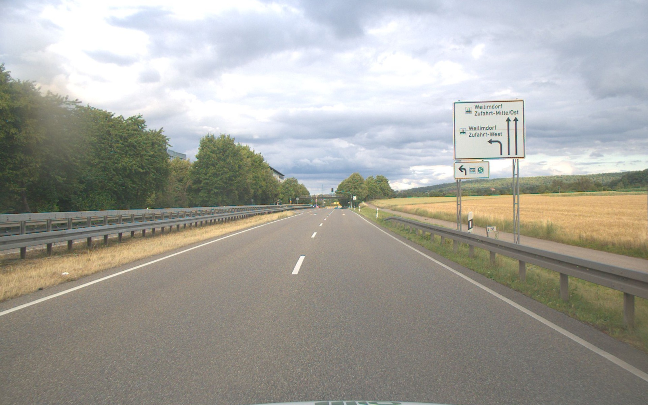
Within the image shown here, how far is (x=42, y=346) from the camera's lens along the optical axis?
222 inches

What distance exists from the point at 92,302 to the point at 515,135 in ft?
50.8

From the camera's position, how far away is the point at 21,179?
3375 cm

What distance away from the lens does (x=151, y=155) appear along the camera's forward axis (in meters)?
51.7

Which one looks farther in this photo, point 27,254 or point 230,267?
point 27,254

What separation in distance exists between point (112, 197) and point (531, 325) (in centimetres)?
4949

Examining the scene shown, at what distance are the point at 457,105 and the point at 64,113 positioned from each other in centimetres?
3076

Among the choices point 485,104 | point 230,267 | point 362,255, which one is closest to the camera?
point 230,267

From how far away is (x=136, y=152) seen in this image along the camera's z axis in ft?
169

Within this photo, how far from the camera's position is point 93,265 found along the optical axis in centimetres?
1180

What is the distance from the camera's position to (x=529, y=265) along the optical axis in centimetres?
1163

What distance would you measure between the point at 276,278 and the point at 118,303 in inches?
139

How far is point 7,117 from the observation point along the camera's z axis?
100 ft

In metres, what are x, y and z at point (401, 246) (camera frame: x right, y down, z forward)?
(2.46, 1.55, 18.61)

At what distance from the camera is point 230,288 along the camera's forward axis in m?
9.54

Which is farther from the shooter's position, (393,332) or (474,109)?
(474,109)

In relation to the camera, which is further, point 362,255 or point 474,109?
point 474,109

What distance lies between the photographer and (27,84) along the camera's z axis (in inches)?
1315

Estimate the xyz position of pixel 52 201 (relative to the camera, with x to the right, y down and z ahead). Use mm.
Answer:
(-19769, 187, 38863)

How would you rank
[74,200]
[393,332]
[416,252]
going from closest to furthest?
[393,332] < [416,252] < [74,200]

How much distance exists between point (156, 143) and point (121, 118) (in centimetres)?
393

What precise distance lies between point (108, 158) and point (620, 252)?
4248cm

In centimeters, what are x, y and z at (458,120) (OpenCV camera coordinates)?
(459, -266, 1944)
